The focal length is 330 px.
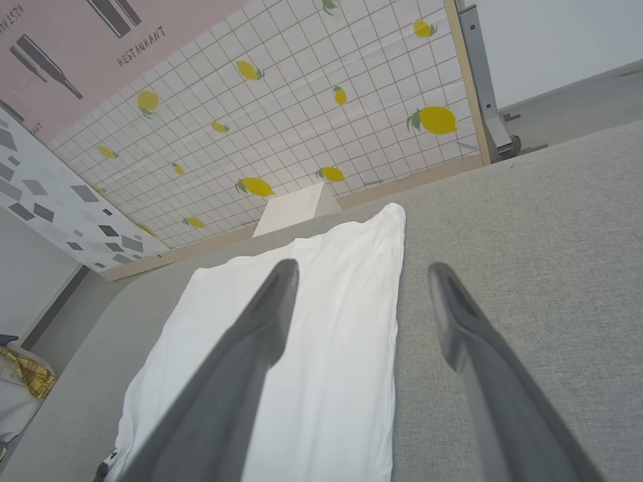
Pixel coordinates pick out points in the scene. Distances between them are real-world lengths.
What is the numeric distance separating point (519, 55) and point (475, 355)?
3.312 feet

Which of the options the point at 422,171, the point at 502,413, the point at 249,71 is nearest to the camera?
the point at 502,413

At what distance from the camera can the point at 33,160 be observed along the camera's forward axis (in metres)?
1.193

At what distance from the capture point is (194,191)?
1.162 meters

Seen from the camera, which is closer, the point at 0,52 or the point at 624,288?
the point at 624,288

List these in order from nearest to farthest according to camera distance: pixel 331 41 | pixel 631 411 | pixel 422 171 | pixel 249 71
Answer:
pixel 631 411, pixel 331 41, pixel 249 71, pixel 422 171

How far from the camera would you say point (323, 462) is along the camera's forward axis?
0.241 meters

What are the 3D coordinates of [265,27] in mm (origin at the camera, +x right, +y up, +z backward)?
(-124, 482, -744)

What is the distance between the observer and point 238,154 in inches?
39.97

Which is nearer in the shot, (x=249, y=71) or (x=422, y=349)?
(x=422, y=349)

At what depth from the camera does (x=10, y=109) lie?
3.445ft

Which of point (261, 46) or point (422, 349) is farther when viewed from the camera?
point (261, 46)

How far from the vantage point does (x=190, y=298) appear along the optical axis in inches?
19.62

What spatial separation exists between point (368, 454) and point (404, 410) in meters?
0.039

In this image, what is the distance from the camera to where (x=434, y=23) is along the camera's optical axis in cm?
66.6

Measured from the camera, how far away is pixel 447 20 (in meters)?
0.656

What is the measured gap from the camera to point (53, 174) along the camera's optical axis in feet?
4.031

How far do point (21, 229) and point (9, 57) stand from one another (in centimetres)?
123.3

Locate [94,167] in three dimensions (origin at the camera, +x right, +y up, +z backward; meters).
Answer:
(-0.764, 0.248, -1.166)

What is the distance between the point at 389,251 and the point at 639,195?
222 mm

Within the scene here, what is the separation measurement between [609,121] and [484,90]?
1.056ft

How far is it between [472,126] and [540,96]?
27.5 cm

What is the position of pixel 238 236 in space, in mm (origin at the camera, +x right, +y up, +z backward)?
(-314, 17, -1294)
